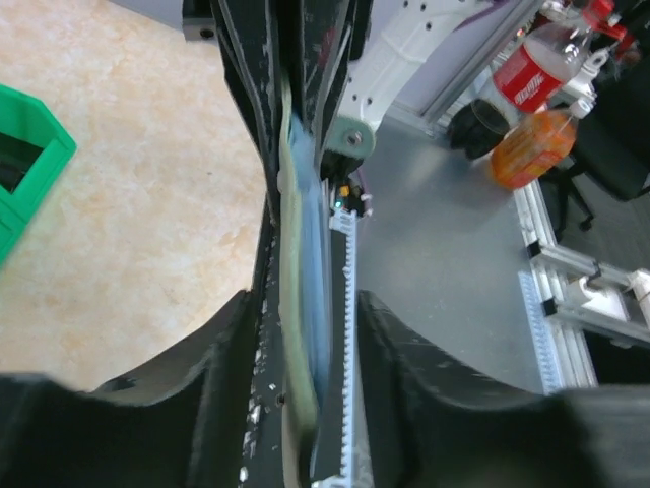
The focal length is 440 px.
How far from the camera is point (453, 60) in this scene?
830mm

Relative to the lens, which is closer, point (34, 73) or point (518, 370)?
point (34, 73)

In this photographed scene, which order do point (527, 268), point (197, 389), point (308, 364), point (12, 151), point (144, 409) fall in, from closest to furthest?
point (144, 409) → point (197, 389) → point (308, 364) → point (12, 151) → point (527, 268)

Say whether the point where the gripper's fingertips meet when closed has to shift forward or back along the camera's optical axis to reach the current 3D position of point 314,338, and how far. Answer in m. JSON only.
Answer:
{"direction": "back", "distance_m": 0.043}

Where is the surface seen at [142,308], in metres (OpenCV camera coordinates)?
(-0.202, 0.072, 0.477)

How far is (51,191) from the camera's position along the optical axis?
0.493m

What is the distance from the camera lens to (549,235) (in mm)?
921

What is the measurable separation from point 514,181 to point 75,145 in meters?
0.797

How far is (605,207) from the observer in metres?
3.027

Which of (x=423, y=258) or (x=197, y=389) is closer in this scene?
(x=197, y=389)

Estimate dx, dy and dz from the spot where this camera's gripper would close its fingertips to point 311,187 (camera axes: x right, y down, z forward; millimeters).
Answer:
(3, -36, -19)

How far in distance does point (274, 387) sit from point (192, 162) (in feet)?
1.067

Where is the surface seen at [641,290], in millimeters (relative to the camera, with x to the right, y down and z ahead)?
(638, 93, 905)

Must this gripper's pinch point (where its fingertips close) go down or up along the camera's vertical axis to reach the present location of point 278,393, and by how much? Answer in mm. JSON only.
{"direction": "down", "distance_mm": 151}

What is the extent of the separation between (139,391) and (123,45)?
73.3 centimetres

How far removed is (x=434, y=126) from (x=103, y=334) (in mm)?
748

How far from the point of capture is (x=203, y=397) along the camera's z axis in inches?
2.75

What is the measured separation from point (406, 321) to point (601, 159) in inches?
83.01

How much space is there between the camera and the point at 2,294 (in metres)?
0.419

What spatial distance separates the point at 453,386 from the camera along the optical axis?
7.6 centimetres

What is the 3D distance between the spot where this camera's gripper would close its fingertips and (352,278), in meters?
0.482

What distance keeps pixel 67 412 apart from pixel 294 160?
10.7cm

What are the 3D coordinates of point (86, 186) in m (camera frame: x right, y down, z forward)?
(-0.288, -0.069, 0.516)

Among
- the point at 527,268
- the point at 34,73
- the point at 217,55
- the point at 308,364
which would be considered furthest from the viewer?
the point at 527,268

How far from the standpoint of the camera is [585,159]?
86.61 inches

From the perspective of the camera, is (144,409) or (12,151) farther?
(12,151)

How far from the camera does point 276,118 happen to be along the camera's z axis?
14.4 cm
